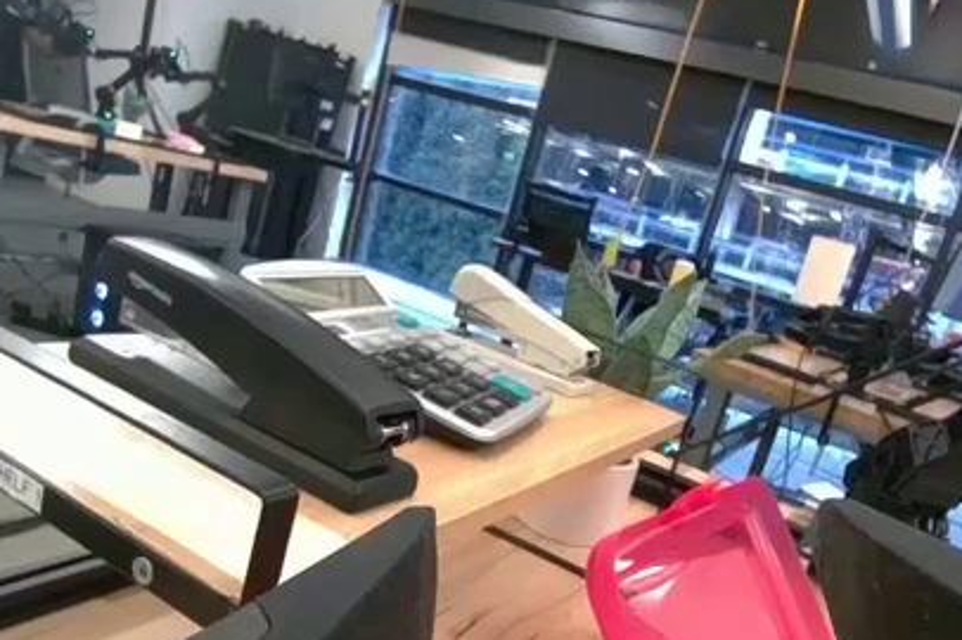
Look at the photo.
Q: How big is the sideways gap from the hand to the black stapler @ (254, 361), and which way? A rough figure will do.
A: Something like 0.12 m to the left.
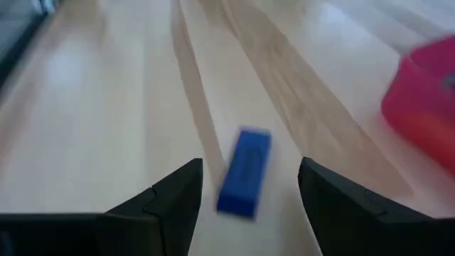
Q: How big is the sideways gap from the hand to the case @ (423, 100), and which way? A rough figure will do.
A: Something like 0.09 m to the right.
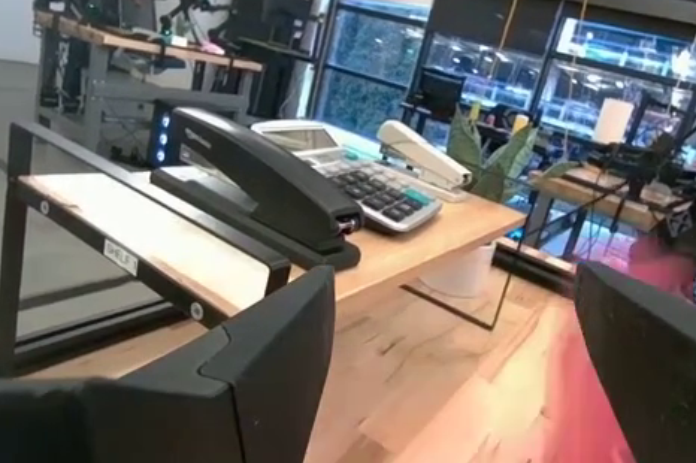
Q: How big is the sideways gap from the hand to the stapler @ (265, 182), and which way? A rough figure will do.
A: Something like 0.10 m to the left.
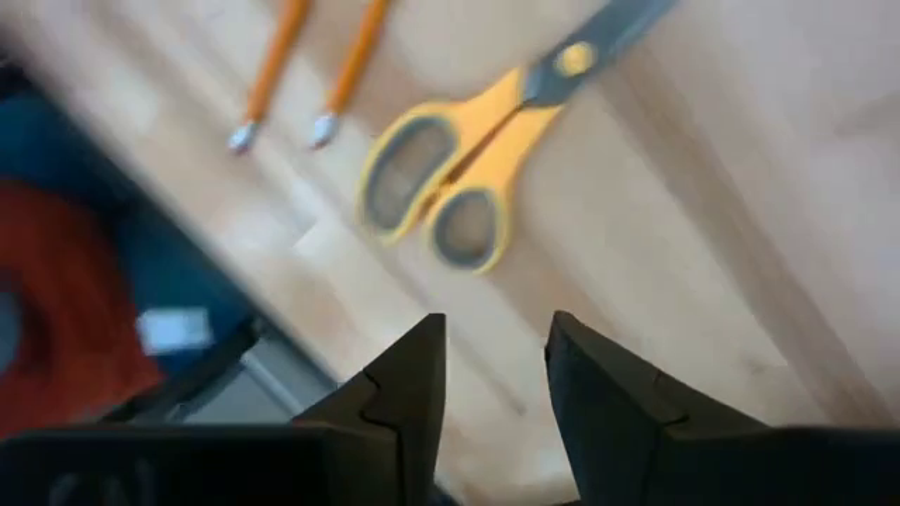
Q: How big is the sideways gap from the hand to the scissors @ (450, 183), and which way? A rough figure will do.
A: Something like 0.01 m to the left.
